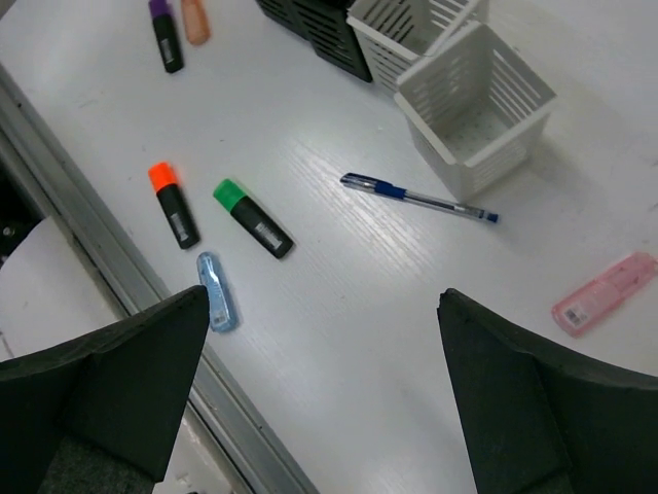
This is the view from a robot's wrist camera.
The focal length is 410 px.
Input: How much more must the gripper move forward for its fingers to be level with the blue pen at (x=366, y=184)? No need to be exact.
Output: approximately 21 cm
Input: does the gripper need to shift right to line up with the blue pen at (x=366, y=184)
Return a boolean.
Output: true
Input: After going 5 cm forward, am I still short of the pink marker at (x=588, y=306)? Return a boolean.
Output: true
